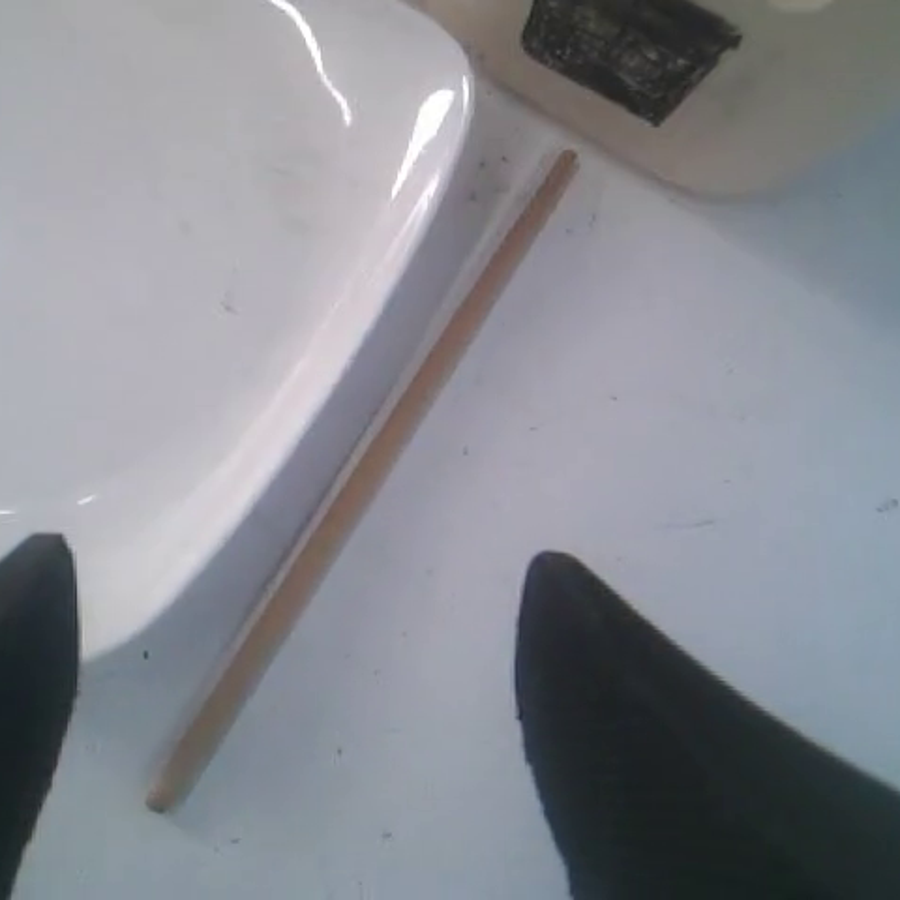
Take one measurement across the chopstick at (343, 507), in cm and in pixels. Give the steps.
True size ≈ 23.6 cm
Edges: (155, 808), (566, 152)
Apparent size = √((566 - 155)² + (808 - 152)²) = 774 px
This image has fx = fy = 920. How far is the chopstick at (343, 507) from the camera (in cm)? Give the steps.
Depth = focal length × true size / apparent size = 920 × 23.6 / 774 = 28.1 cm
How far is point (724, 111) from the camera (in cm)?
25.9
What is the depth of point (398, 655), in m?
0.25
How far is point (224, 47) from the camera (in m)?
0.32
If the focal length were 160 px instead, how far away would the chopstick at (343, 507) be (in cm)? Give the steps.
Depth = focal length × true size / apparent size = 160 × 23.6 / 774 = 4.9 cm
